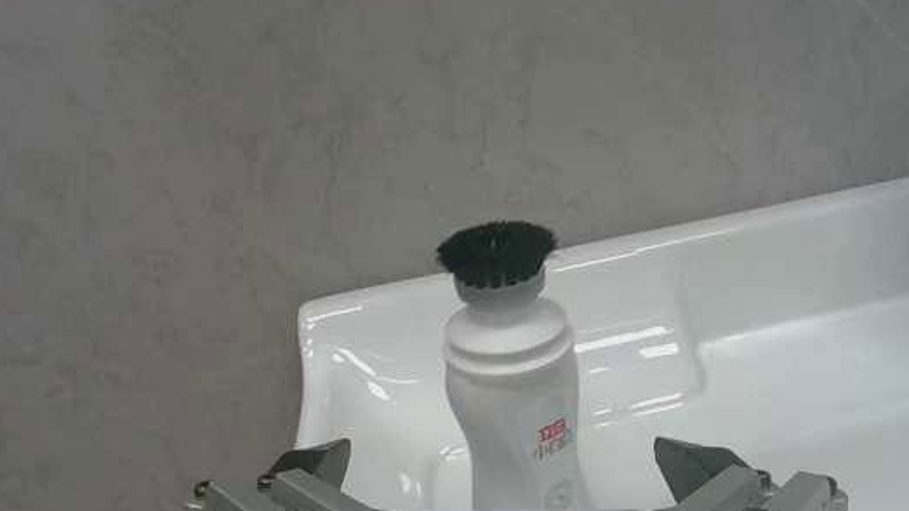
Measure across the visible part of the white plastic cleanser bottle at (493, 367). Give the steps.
Actual size ≈ 3.8 cm
Edge pixels: (446, 371), (576, 362)
Apparent size = √((576 - 446)² + (371 - 362)²) = 130 px
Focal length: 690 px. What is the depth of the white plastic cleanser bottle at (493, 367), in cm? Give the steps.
Depth = focal length · actual size / apparent size = 690 · 3.8 / 130 = 20.2 cm
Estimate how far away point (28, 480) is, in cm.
40.8
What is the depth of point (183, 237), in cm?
36.9
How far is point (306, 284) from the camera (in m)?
0.390
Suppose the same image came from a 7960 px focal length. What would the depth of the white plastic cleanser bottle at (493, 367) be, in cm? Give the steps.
Depth = focal length · actual size / apparent size = 7960 · 3.8 / 130 = 232.7 cm
